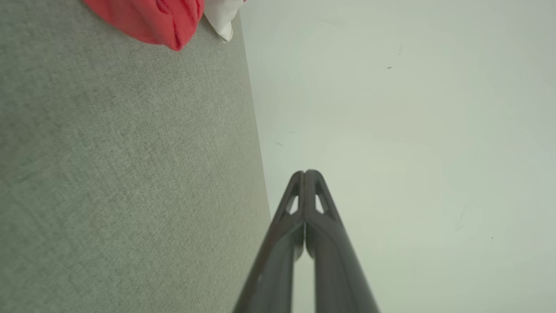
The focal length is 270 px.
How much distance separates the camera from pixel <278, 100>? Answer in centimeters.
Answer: Its depth is about 60.3 cm.
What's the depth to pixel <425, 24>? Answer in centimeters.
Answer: I'd estimate 49.7 cm.
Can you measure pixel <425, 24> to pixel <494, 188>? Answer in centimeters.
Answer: ~38.4 cm
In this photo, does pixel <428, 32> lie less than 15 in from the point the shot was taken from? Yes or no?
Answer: no
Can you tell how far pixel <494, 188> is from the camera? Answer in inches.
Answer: About 21.3 in from the camera.
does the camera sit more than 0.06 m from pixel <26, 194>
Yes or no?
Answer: yes
